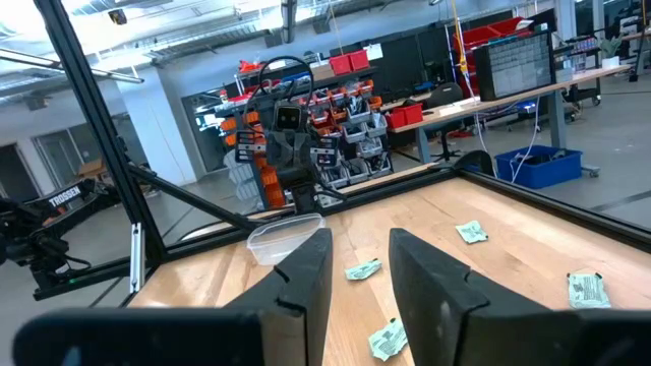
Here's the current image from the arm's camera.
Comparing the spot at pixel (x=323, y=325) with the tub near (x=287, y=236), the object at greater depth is the tub near (x=287, y=236).
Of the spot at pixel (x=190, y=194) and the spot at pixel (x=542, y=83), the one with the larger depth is the spot at pixel (x=542, y=83).
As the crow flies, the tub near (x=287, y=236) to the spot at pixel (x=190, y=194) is 0.26 metres.
